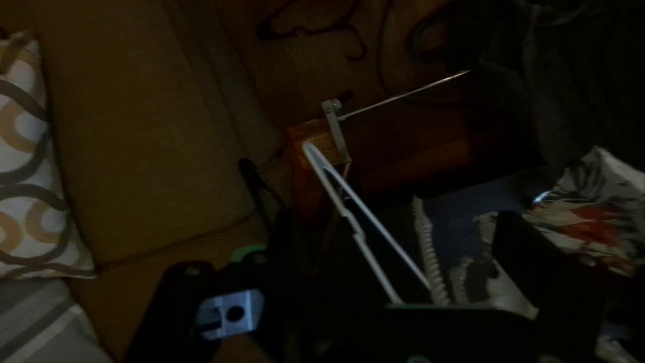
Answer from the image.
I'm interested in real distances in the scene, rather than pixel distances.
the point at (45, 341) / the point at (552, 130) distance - 98.7 cm.
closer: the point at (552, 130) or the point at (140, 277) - The point at (552, 130).
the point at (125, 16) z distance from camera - 59.8 cm.
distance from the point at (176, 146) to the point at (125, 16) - 22.0 cm.
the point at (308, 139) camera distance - 105.5 cm.
